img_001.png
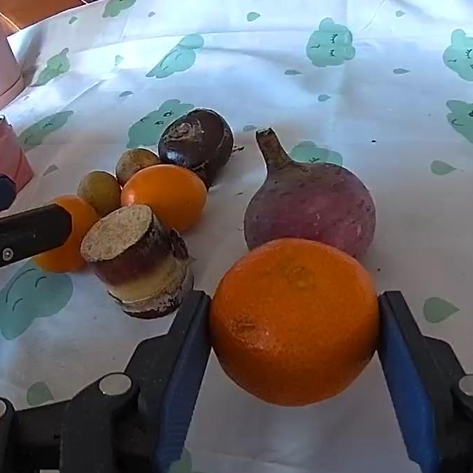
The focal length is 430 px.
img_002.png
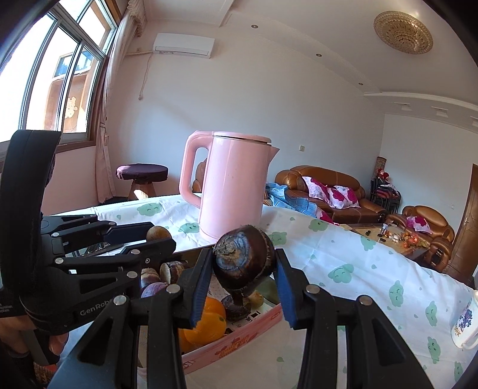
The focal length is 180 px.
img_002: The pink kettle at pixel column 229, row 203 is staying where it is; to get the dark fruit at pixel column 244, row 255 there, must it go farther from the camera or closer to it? Farther
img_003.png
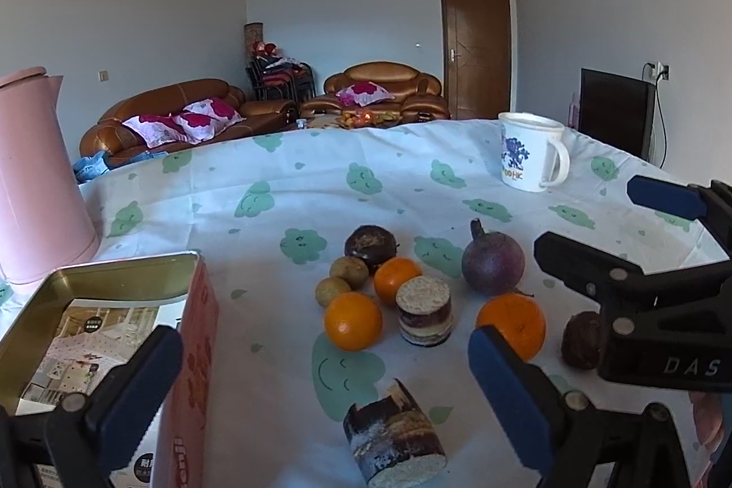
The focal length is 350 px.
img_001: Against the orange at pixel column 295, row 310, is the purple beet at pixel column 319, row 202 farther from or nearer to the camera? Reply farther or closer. Farther
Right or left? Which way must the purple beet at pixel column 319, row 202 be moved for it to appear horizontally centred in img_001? Left
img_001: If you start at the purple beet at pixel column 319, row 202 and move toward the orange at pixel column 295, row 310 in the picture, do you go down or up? Down
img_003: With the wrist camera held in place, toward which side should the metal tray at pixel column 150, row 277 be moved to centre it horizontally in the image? Right
